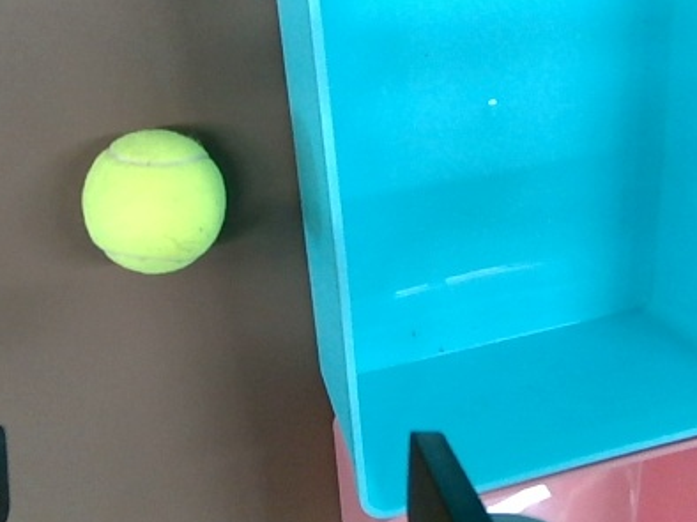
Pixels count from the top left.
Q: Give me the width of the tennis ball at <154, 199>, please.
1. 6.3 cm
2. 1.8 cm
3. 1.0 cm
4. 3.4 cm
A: 1
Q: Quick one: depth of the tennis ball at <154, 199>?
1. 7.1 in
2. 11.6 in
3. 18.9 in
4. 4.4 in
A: 2
